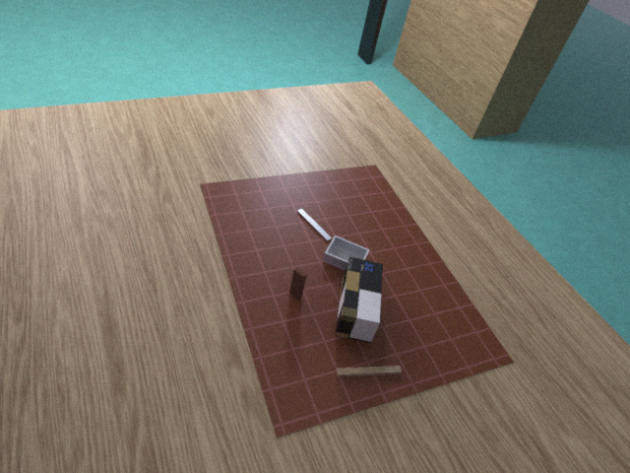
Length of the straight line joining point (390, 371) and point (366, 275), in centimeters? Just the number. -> 16.4
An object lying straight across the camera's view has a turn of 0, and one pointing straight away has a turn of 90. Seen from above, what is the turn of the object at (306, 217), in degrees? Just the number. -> 51
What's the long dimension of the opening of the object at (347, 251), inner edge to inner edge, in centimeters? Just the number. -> 6.8
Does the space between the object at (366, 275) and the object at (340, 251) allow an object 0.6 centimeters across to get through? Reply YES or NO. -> YES
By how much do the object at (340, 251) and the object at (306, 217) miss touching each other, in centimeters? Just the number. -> 1.0
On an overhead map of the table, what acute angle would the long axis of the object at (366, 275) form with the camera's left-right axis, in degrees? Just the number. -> 81
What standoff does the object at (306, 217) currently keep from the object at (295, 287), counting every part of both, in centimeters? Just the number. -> 14.6
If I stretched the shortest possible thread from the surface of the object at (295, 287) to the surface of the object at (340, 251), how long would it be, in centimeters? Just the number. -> 9.6
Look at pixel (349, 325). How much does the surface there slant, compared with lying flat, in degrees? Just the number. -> 90
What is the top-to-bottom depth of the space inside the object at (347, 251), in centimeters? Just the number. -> 2.1
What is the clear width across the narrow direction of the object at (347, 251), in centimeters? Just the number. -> 4.8
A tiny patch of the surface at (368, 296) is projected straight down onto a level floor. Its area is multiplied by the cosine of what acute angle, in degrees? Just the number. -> 0
